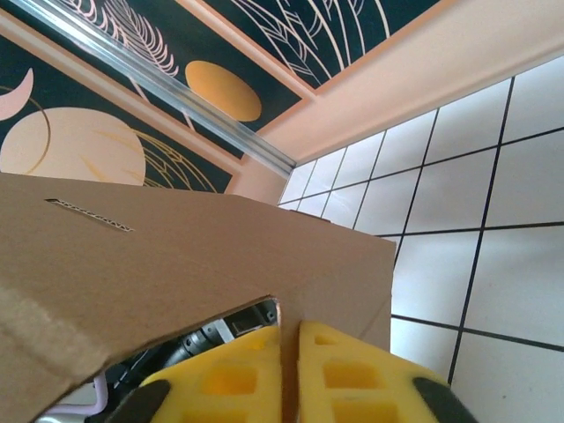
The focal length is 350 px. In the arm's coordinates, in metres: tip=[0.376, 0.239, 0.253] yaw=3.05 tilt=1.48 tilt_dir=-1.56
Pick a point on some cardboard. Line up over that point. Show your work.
Cardboard: at (112, 281)
Where the gripper would land: (289, 343)
Error right in the image ≈ -0.006 m
Error up in the image ≈ -0.002 m
Image right, in the arm's axes = (cos(yaw), sin(yaw)) = (cos(3.05), sin(3.05)) = (-0.996, 0.091)
Image up, in the arm's axes = (-sin(yaw), cos(yaw)) = (-0.091, -0.996)
Move = error right × image right + error up × image up = -0.006 × (-0.996, 0.091) + (-0.002) × (-0.091, -0.996) = (0.006, 0.001) m
Goal = tip + move = (0.376, 0.239) + (0.006, 0.001) = (0.382, 0.240) m
Distance to move = √(0.006² + 0.001²) = 0.006 m
Lined up already (within 0.02 m)? 0.006 < 0.02, so yes
